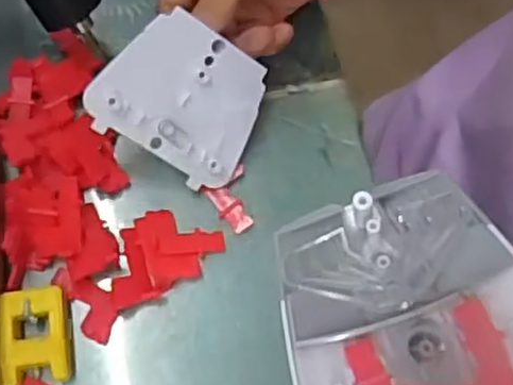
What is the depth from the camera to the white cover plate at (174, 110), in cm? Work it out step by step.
Edges: (93, 78), (237, 171)
Physical size across the view ≈ 8.2 cm
Apparent size = √((237 − 93)² + (171 − 78)²) = 171 px
Focal length ≈ 700 px
Distance = focal length × physical size / apparent size = 700 × 8.2 / 171 = 33.6 cm
